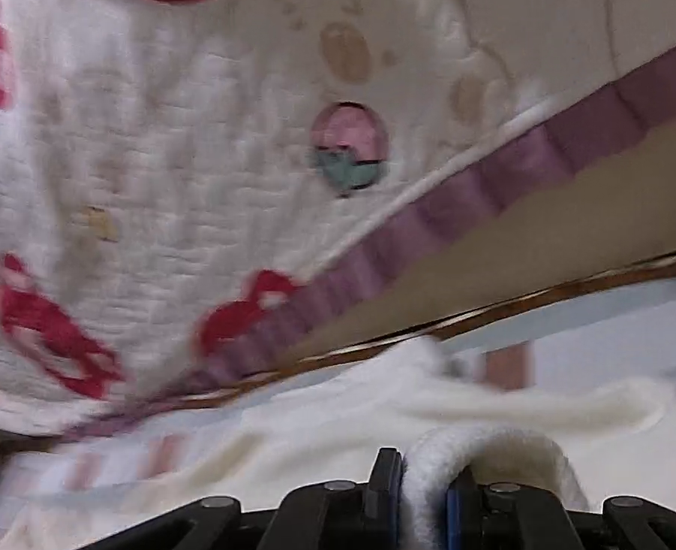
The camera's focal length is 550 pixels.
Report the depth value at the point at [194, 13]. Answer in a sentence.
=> From where the picture was taken, the point at [194, 13] is about 15.6 in away.
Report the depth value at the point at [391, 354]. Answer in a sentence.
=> From where the picture was taken, the point at [391, 354] is about 18.2 in away.
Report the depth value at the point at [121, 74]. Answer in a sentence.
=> From where the picture was taken, the point at [121, 74] is about 17.7 in away.
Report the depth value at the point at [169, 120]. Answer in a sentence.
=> From where the picture was taken, the point at [169, 120] is about 18.2 in away.
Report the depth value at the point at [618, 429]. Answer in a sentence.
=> From where the picture was taken, the point at [618, 429] is about 11.6 in away.
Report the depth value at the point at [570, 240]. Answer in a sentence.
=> From where the picture was taken, the point at [570, 240] is about 16.8 in away.
